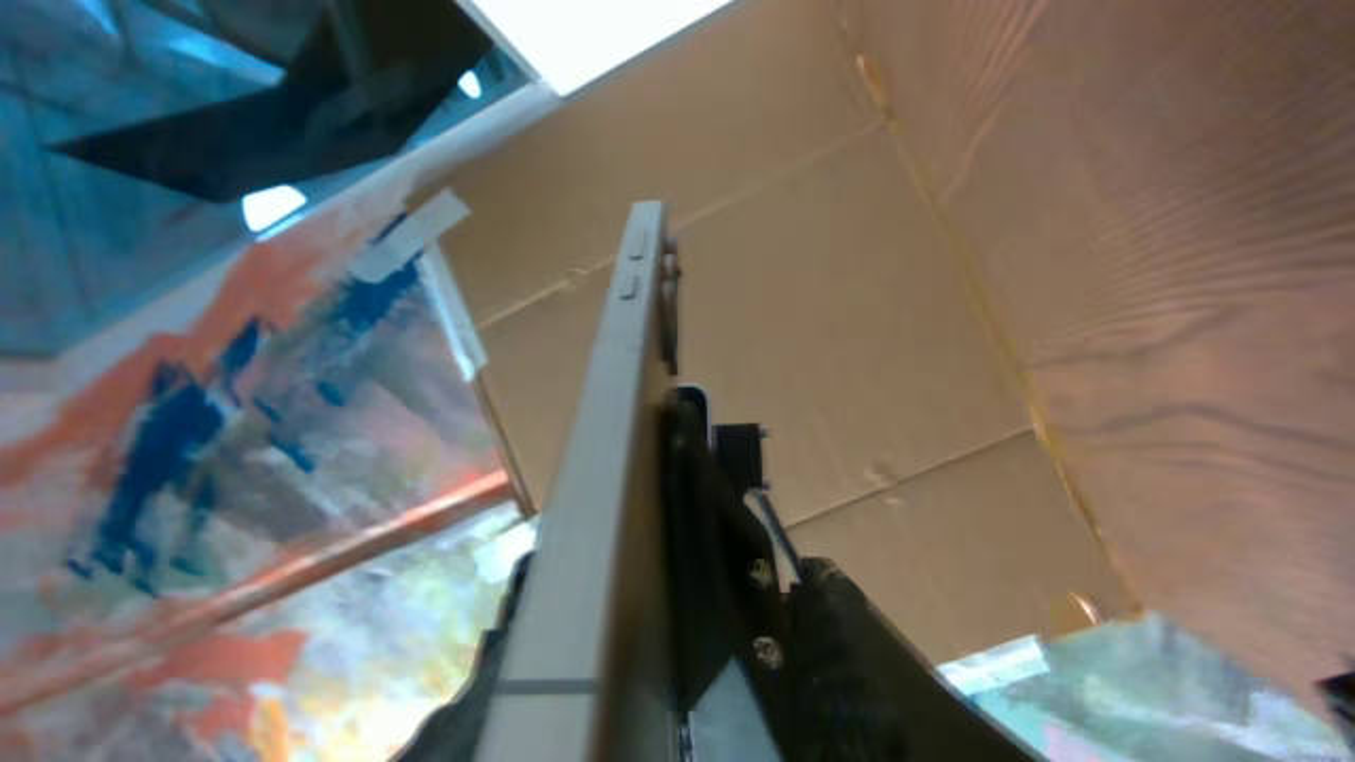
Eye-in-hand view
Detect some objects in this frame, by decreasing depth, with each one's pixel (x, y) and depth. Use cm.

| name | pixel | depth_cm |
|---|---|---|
| colorful abstract painting | [305, 403] | 96.1 |
| colorful abstract painting | [350, 665] | 95.1 |
| brown cardboard box | [826, 305] | 78.5 |
| colorful abstract painting | [1144, 686] | 73.4 |

